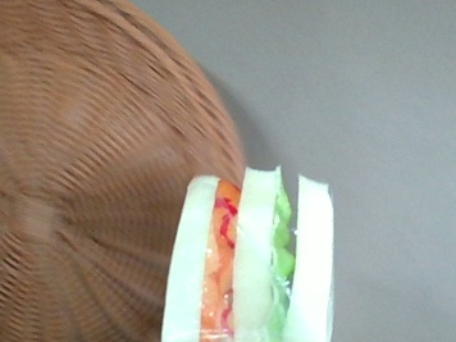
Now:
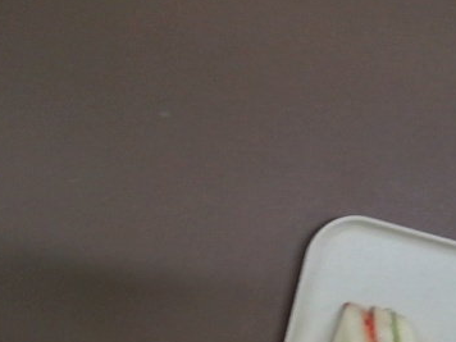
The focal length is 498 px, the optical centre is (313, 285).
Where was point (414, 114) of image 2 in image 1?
out of view
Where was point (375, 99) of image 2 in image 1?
out of view
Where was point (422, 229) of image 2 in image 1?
out of view
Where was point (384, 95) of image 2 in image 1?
out of view
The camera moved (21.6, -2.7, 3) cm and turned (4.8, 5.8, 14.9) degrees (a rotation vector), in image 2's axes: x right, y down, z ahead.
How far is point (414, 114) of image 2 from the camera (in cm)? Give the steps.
Match in image 1: out of view, so can't triangulate
Estimated depth ~ 34.9 cm
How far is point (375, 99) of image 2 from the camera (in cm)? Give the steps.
Match in image 1: out of view, so can't triangulate
Estimated depth ~ 34.5 cm
